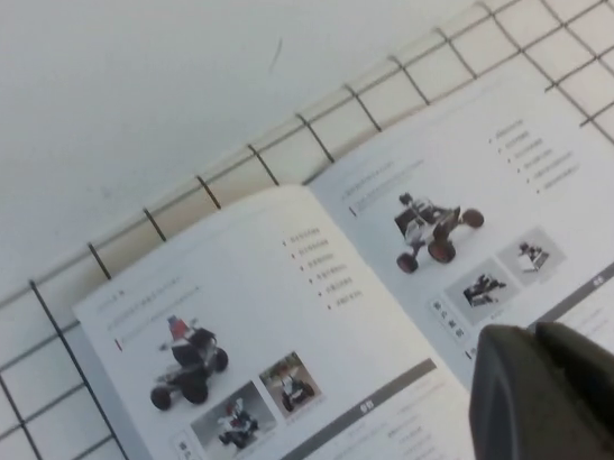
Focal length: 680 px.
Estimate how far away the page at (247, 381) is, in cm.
48.1
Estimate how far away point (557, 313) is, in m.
0.49
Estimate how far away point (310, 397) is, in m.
0.45
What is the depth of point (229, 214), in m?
0.51
